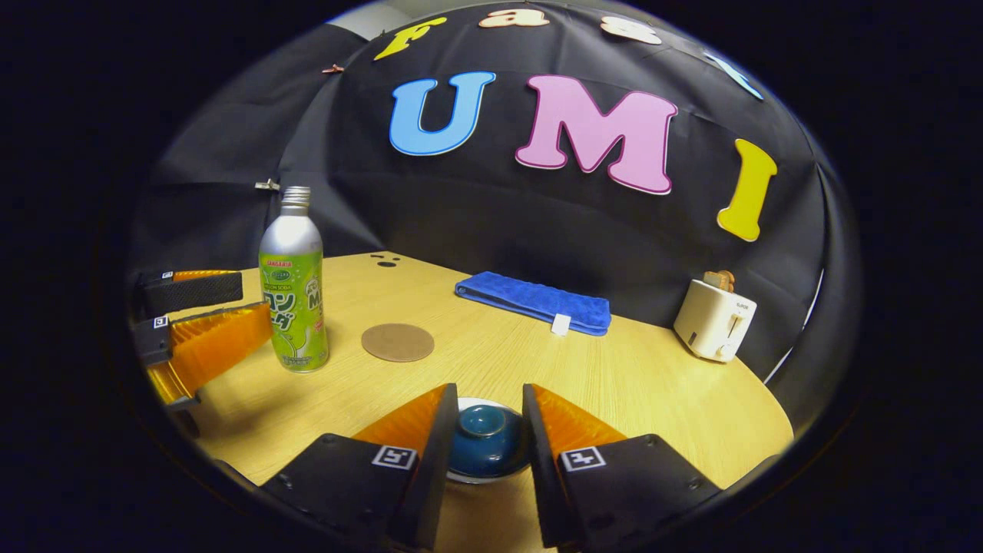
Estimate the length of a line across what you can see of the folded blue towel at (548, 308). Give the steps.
Actual span: about 37.0 cm
Opposite edges: (455, 287), (610, 323)
Span in pixels = sqrt((610 - 455)^2 + (323 - 287)^2) = 159 px
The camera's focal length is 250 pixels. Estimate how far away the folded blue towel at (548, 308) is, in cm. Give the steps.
Depth = focal length * actual span / span in pixels = 250 * 37.0 / 159 = 58.2 cm
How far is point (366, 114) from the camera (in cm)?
65.4
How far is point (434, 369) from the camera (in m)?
0.269
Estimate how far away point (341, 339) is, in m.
0.275
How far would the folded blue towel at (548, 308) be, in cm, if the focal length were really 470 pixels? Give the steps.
Depth = focal length * actual span / span in pixels = 470 * 37.0 / 159 = 109.4 cm
